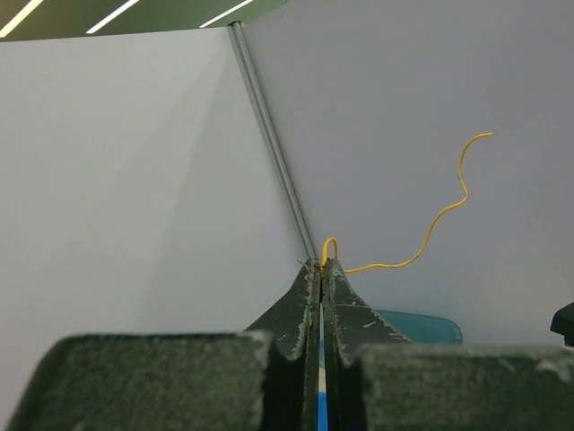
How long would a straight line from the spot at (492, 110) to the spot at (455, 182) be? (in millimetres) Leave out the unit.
173
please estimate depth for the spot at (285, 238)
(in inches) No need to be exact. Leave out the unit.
44
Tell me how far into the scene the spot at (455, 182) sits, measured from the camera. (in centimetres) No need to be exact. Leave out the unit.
84
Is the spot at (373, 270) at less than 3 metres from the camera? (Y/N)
Y
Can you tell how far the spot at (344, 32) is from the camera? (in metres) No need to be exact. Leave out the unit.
0.86
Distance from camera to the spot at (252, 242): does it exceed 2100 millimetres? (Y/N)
N
